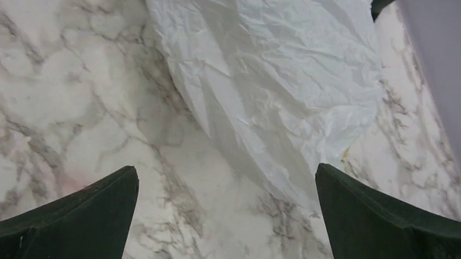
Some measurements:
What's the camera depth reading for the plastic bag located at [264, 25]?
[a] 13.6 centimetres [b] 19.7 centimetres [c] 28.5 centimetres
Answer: [b] 19.7 centimetres
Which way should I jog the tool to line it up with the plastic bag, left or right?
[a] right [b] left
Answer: [a] right
